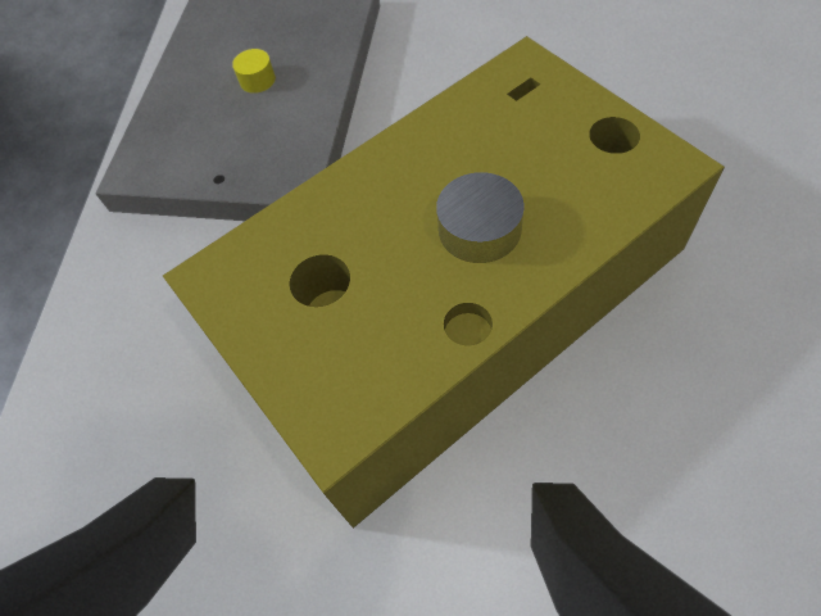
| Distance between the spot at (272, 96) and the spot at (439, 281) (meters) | 0.16 m |
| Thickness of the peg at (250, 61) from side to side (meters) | 0.02 m |
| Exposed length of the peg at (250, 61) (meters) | 0.01 m |
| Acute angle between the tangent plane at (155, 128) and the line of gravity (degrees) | 90° |
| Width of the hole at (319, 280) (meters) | 0.02 m |
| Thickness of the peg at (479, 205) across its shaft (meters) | 0.03 m |
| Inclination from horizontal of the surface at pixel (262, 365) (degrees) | 0° |
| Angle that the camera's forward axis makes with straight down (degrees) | 30° |
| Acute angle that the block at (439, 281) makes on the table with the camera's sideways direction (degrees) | 39° |
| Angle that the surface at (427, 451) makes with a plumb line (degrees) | 0° |
